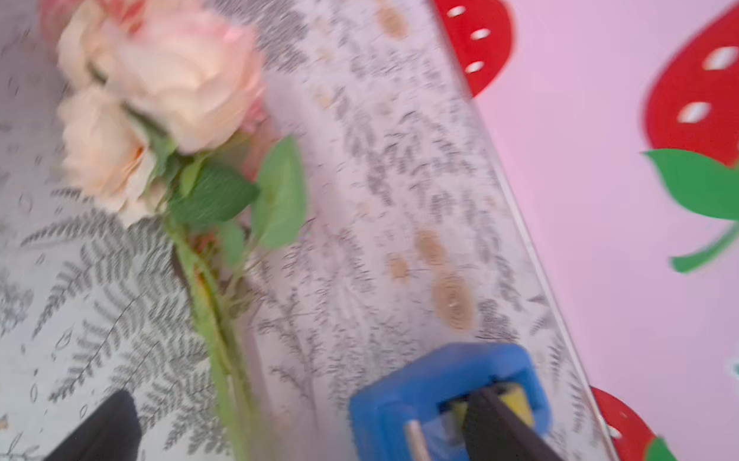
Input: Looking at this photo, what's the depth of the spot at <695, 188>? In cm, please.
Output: 34.5 cm.
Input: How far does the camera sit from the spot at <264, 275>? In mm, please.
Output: 249 mm.
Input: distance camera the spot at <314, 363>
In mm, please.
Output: 252 mm.
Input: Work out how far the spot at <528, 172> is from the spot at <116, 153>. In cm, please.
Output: 38.7 cm.
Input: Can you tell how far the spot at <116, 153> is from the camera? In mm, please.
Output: 162 mm.
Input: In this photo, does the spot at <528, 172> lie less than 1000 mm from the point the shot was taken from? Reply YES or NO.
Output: YES.
